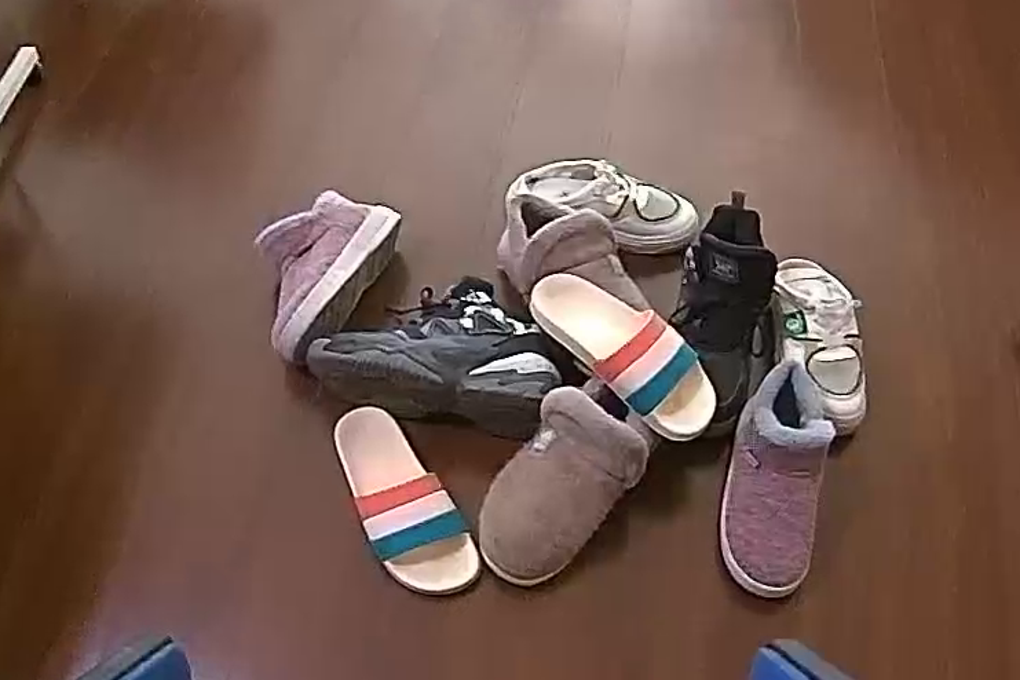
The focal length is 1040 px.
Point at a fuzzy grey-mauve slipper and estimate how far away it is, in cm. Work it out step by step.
Location: (544, 505)
Opposite edges: (511, 458), (606, 515)
Apparent size = sqrt((606 - 511)**2 + (515 - 458)**2) = 111 px
True size ~ 11.4 cm
Distance = focal length * true size / apparent size = 1040 * 11.4 / 111 = 106.8 cm
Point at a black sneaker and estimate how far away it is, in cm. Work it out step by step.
Location: (453, 357)
Opposite edges: (424, 416), (450, 289)
Apparent size = sqrt((450 - 424)**2 + (416 - 289)**2) = 130 px
True size ~ 15.1 cm
Distance = focal length * true size / apparent size = 1040 * 15.1 / 130 = 120.8 cm
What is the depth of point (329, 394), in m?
1.201
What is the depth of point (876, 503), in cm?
110.5
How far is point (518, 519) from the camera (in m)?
1.045
